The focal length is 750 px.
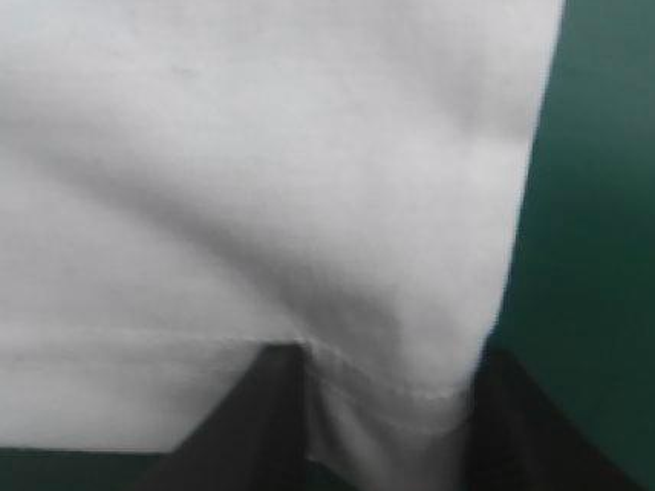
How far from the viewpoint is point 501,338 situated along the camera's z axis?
11.9cm

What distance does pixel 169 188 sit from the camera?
0.11 meters

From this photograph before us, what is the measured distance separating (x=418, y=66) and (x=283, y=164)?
0.02 metres

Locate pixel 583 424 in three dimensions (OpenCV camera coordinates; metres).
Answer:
(0.042, 0.029, 0.123)

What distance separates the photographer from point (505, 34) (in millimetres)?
97

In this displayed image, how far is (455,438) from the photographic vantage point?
12.1cm

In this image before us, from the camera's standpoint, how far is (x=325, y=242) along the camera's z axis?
10.8cm

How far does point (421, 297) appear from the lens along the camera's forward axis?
110 millimetres

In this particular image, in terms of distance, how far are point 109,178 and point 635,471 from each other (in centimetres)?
9.6

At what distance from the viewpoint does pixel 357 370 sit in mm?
119

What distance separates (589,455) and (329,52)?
60 mm

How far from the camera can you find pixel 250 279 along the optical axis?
0.379 feet

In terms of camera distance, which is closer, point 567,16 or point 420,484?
point 567,16

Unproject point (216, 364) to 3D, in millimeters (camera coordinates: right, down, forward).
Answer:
(-18, 19, 123)

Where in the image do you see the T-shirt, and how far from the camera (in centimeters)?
(198, 101), 10.3 centimeters
